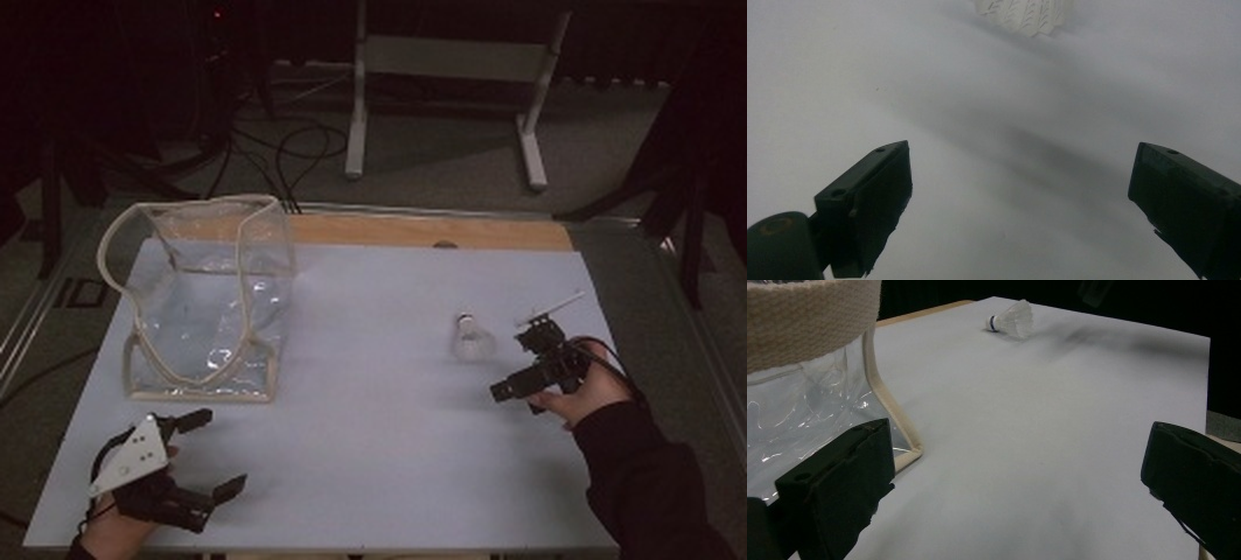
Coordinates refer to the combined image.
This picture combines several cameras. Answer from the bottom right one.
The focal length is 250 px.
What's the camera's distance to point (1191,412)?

27.3 cm.

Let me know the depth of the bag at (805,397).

26.7 cm.

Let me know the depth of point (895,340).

41.2 cm.

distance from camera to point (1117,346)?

42.0 cm.

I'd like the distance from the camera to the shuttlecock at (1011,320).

43.7 cm.

